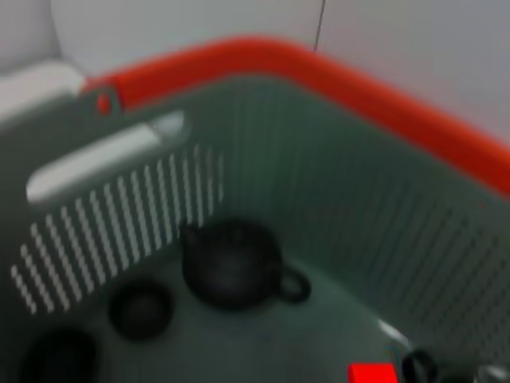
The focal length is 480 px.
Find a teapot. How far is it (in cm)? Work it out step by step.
Location: (232, 264)
Endpoints: (240, 219), (250, 307)
Size in pixels = sqrt((250 - 240)**2 + (307 - 219)**2) = 89 px
True size ~ 6.9 cm
Depth = focal length * true size / size in pixels = 480 * 6.9 / 89 = 37.2 cm
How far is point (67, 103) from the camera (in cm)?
26.2
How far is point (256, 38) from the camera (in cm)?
33.0
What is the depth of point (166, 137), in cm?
34.4
